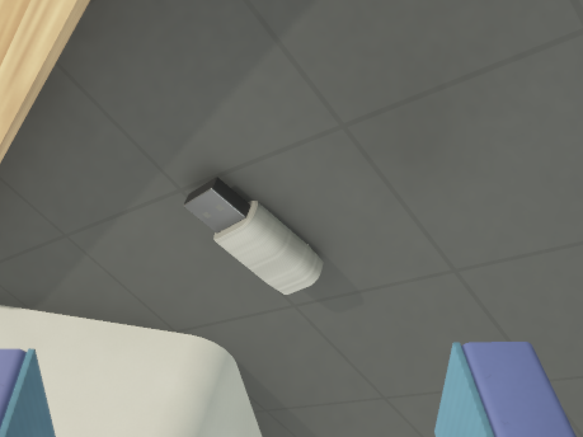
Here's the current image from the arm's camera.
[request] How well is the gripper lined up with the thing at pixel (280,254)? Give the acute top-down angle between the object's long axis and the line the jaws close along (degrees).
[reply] 42
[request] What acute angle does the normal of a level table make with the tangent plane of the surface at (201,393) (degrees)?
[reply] 0
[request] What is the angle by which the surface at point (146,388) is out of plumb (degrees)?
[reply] 0
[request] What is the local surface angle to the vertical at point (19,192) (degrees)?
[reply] 90
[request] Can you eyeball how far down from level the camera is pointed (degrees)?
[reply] 40
